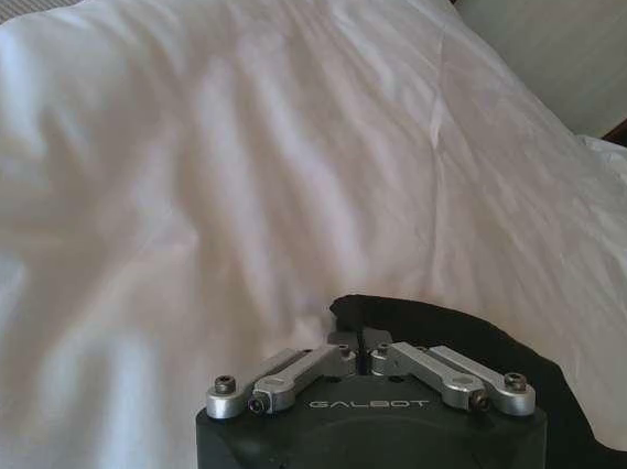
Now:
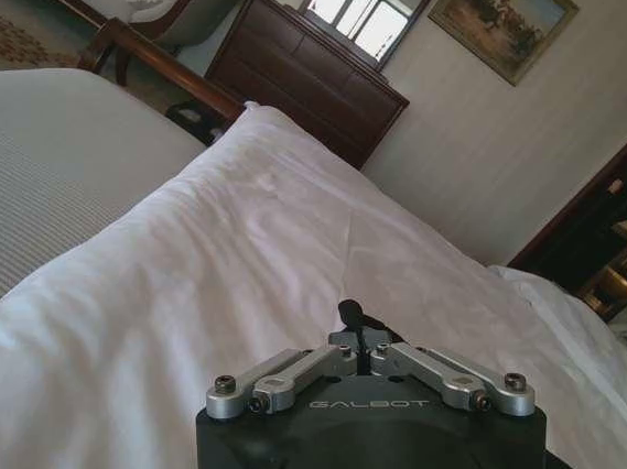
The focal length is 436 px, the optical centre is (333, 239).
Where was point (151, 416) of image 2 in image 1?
[243, 141]
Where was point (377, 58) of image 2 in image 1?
out of view
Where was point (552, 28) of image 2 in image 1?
out of view
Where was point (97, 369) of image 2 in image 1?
[181, 80]
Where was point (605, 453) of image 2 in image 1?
out of view
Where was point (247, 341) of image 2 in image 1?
[342, 107]
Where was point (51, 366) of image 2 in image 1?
[129, 59]
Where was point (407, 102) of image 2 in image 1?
out of view
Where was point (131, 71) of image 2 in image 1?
out of view
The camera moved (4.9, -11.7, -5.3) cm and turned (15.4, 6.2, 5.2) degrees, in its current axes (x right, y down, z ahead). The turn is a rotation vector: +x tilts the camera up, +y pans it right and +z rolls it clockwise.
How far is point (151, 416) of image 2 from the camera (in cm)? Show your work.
In image 1: (243, 141)
Lens distortion: small
Without the rotation = (243, 141) rotated by (-15.4, -6.2, -5.2) degrees = (191, 269)
Shift in y = 269 - 416 = -147 px
Pixels from centre = 269 - 239 = 30 px
Depth = (focal length × move down - pixels from centre × move ahead) / shift = (436 × (-11.7) - 30 × (-5.3)) / (-147) = (-5101.2 - (-159)) / (-147) = -4942.2 / (-147) = 33.6 cm
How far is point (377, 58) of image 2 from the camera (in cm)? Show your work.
In image 1: out of view, so can't triangulate
Depth by eye ≈ 304.5 cm
